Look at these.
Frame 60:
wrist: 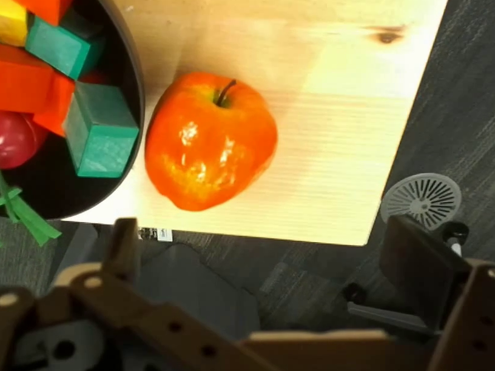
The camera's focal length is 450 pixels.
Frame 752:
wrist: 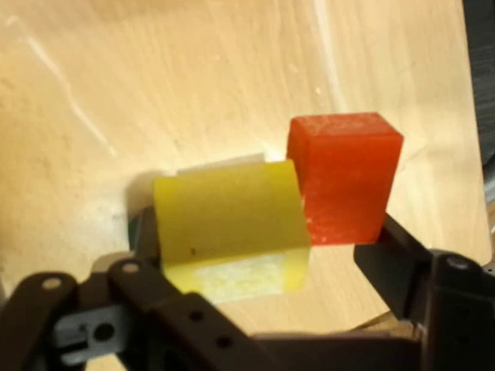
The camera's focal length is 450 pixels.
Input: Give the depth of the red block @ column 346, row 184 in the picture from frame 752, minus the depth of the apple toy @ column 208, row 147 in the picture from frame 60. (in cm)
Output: -13.4 cm.
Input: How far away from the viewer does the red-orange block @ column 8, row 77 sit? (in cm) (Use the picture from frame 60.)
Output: 26.9 cm.
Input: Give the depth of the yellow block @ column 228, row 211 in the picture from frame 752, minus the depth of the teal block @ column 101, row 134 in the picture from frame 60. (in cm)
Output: -12.7 cm.
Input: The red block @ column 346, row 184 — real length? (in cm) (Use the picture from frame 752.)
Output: 4.3 cm.
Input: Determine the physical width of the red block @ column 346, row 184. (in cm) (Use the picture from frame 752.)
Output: 3.0 cm.
